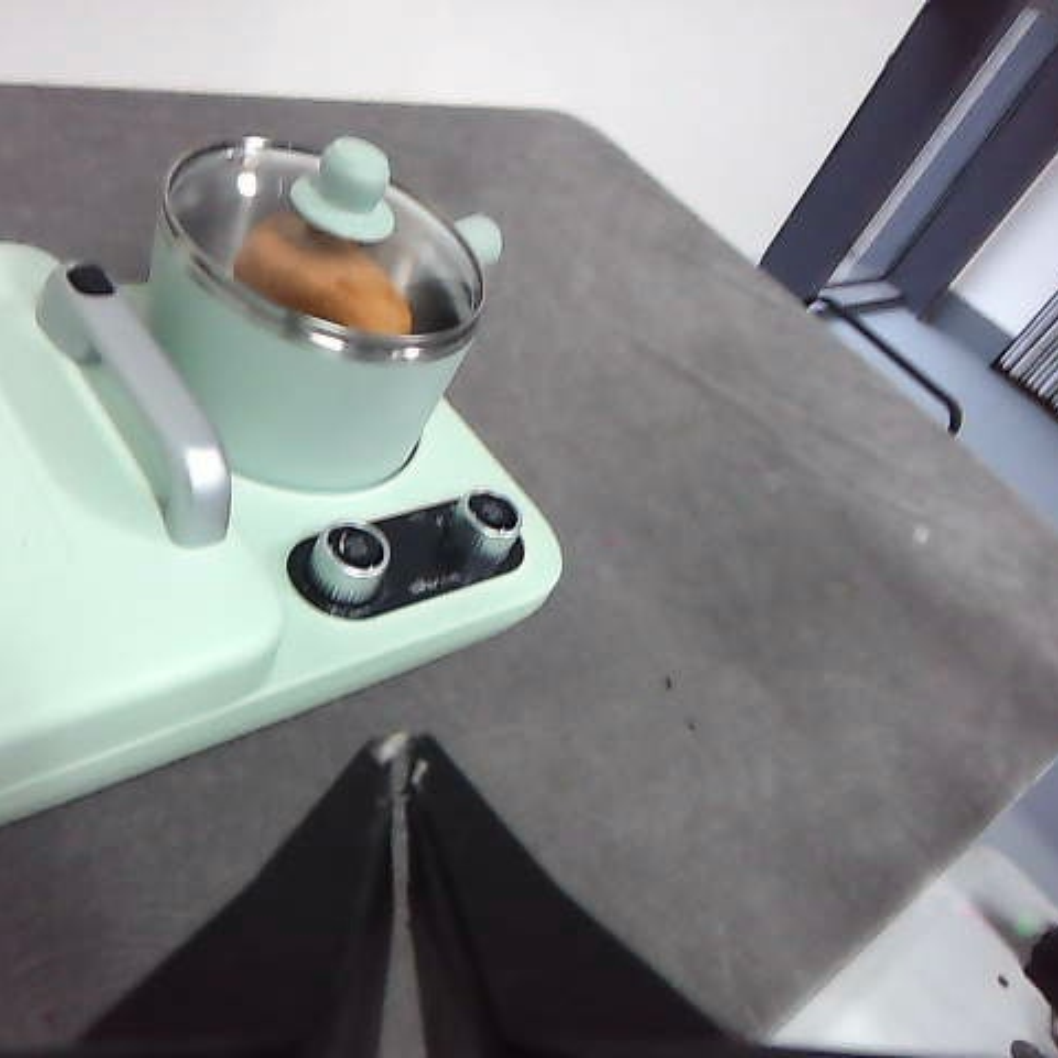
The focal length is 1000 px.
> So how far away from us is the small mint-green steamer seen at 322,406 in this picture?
43.7 centimetres
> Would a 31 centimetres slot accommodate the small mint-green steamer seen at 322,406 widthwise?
Yes
